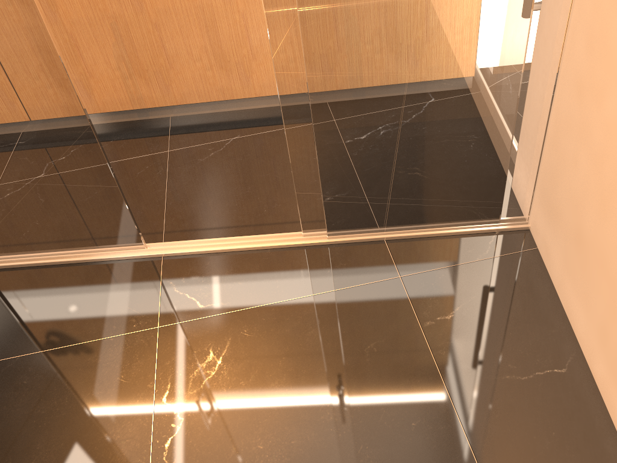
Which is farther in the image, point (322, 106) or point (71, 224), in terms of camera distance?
point (71, 224)

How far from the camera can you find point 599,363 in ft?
5.61

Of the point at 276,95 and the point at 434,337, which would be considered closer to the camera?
the point at 434,337

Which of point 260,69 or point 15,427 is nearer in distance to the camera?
point 15,427

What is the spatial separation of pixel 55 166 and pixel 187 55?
1.25 m

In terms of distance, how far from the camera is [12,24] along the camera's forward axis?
180 centimetres

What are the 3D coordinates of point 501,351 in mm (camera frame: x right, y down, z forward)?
(678, 420, 1876)

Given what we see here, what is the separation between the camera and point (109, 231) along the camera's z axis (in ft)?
7.95

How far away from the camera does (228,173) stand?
2899mm

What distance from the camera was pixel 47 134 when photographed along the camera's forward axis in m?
2.08

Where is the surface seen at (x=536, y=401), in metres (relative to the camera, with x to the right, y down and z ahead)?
(0.74, 0.55, 1.72)

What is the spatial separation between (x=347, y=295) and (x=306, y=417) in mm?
547

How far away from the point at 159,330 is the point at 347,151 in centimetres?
103

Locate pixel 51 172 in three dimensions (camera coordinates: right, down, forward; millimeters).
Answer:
(-1060, -245, 2203)

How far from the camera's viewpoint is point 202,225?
8.51ft

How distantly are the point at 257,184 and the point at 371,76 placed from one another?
3.56 ft

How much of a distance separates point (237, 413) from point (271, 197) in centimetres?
118

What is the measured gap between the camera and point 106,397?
193 centimetres

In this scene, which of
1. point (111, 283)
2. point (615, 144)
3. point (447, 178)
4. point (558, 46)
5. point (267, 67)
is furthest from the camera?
point (267, 67)

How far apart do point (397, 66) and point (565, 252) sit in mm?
896

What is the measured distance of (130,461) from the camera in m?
1.74

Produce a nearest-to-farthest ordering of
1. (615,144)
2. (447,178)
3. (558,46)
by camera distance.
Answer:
(615,144), (558,46), (447,178)

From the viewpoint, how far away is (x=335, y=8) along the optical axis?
5.61 ft
